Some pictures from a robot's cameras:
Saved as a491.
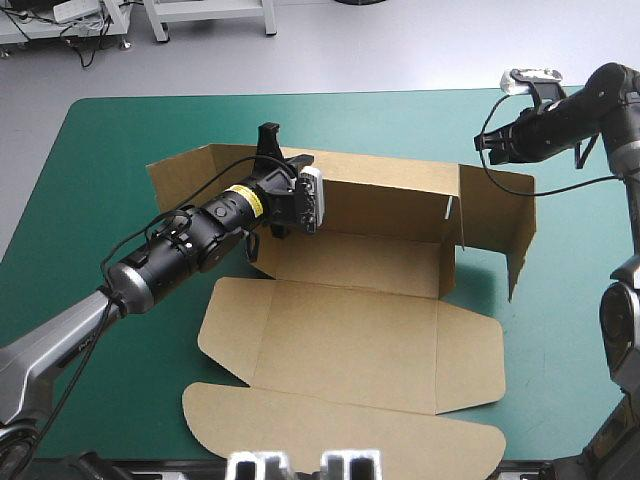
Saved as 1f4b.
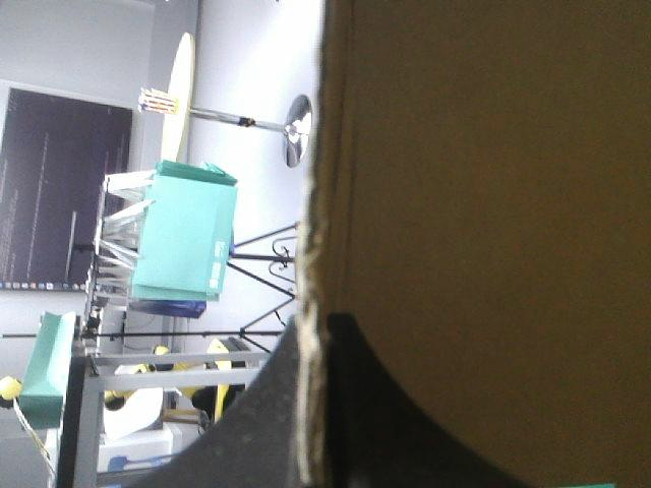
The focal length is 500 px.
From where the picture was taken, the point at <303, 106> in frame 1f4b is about 2.84 m away.
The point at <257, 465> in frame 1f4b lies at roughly 0.06 m from the camera.
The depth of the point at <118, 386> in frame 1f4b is 1.48 m.
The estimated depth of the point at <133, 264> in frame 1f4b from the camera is 1.78 m.
